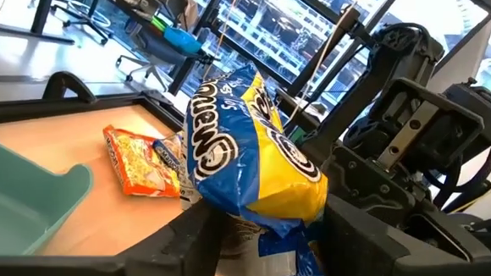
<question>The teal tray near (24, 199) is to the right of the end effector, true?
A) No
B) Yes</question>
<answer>A)</answer>
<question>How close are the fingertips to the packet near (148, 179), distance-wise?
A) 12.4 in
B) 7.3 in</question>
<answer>A)</answer>
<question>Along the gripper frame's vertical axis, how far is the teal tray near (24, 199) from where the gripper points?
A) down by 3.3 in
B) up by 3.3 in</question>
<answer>A)</answer>
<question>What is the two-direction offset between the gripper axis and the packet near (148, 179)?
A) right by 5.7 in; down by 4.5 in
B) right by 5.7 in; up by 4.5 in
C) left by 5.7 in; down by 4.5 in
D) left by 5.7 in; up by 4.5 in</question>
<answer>C)</answer>
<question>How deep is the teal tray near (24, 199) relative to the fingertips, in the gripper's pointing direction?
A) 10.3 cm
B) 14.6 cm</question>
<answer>B)</answer>
